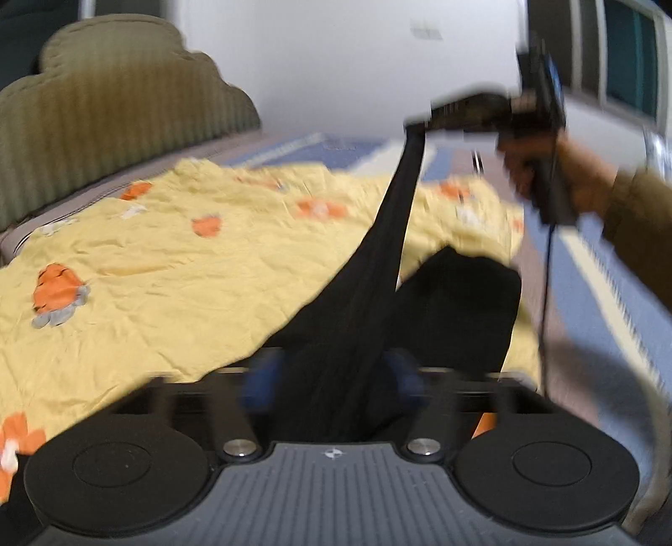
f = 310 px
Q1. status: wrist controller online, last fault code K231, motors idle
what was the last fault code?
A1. K231

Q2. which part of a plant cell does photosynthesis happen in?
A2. the chloroplast

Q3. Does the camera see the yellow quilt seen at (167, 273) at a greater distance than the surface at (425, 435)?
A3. yes

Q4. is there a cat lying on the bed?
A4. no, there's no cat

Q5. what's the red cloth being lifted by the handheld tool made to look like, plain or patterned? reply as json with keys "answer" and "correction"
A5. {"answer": "plain", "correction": "the cloth being lifted is black, not red"}

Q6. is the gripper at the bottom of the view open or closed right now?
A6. it's open

